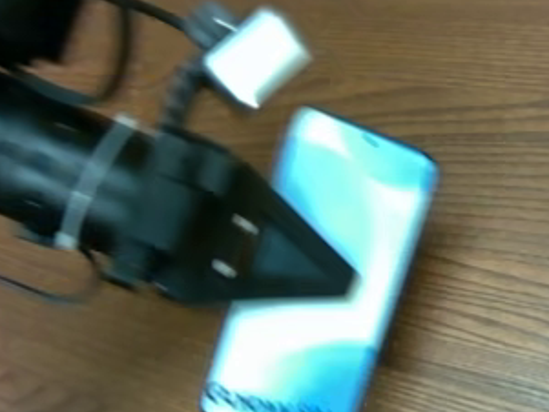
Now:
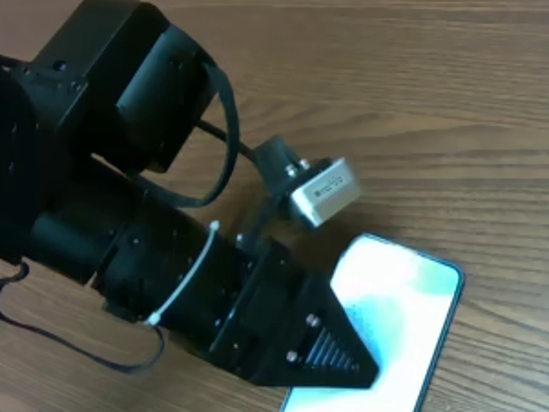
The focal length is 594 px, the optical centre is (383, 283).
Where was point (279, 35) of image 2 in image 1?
[233, 7]
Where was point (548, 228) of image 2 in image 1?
[484, 177]
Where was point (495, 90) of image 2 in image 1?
[435, 53]
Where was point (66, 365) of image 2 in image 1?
[33, 326]
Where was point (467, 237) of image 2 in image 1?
hidden
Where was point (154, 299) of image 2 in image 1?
moved
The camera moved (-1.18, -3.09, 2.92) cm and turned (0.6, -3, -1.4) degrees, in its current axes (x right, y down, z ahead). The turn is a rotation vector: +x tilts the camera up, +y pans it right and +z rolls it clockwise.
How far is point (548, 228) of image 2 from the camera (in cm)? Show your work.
Same point in image 1: (484, 177)
Lens distortion: small
With the camera's turn undone = (484, 177) rotated by (-0.6, 3, 1.4) degrees = (519, 185)
Parallax in y = 185 - 228 = -43 px
Pixels from centre = 185 - 283 = -98 px
Depth = (focal length × move down - pixels from centre × move ahead) / parallax = (594 × (-3.09) - (-98) × 2.92) / (-43) = (-1835.46 - (-286.16)) / (-43) = -1549.3 / (-43) = 36.0 cm
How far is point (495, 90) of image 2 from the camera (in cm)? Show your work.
Same point in image 1: (435, 53)
Lens distortion: small
With the camera's turn undone = (435, 53) rotated by (-0.6, 3, 1.4) degrees = (472, 60)
Parallax in y = 60 - 90 = -30 px
Pixels from centre = 60 - 283 = -223 px
Depth = (focal length × move down - pixels from centre × move ahead) / parallax = (594 × (-3.09) - (-223) × 2.92) / (-30) = (-1835.46 - (-651.16)) / (-30) = -1184.3 / (-30) = 39.5 cm
